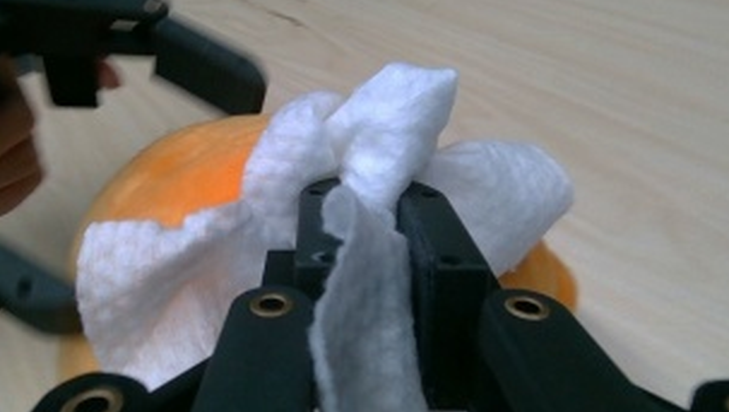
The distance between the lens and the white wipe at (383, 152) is 0.098 meters.
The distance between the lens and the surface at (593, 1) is 0.324 meters.
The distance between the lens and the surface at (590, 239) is 0.211 meters.
